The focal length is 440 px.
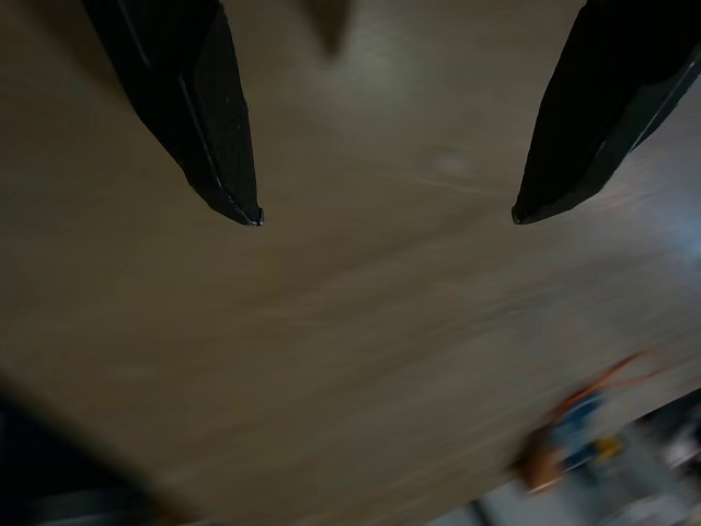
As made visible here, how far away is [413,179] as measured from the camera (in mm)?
167

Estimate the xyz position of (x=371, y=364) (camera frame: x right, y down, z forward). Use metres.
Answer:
(0.012, 0.058, 0.263)

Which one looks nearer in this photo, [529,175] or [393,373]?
[529,175]

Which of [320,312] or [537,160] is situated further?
[320,312]

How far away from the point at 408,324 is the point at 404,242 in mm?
70

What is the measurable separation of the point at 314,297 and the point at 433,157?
0.081m

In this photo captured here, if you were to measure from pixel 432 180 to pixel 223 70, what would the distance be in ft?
0.355

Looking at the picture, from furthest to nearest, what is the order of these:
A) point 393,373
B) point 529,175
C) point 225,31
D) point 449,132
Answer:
point 393,373 → point 449,132 → point 529,175 → point 225,31

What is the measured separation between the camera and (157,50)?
6.1 centimetres

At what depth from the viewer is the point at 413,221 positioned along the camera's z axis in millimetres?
186

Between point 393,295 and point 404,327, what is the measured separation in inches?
1.33

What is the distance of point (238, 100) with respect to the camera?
88 mm

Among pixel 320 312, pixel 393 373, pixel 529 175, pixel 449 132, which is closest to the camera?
pixel 529 175

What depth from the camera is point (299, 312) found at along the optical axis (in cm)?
20.2

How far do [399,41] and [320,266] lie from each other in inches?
3.61

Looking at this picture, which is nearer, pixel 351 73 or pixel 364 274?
pixel 351 73

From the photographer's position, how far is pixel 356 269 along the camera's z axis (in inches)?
7.68

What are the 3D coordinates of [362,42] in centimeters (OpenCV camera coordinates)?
(0.3, -6.7, 12.6)

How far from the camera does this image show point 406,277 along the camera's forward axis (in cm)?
21.5

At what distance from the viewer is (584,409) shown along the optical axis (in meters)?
0.501

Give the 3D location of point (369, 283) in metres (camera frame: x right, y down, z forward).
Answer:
(0.009, 0.007, 0.207)

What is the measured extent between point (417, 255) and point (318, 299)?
5.1cm

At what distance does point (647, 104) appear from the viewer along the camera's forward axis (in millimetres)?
65
